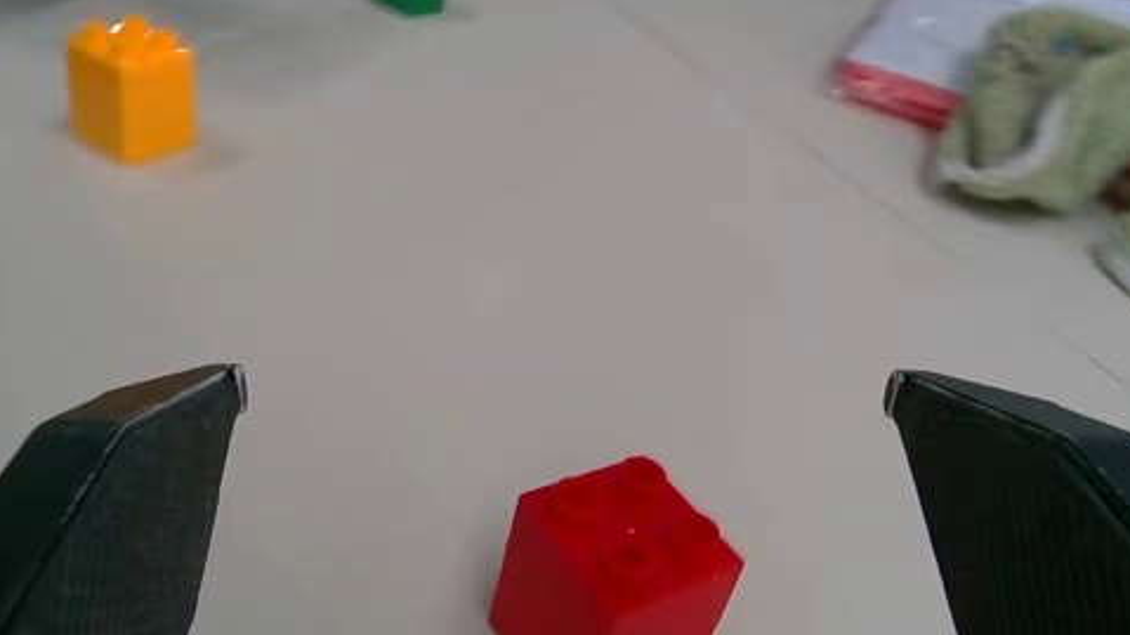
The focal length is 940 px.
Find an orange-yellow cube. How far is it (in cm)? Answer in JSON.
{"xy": [130, 67], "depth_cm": 30.4}
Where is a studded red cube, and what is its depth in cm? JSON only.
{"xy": [619, 577], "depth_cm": 16.2}
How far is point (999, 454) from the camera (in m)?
0.08
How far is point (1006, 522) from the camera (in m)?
0.08
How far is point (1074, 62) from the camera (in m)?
0.48
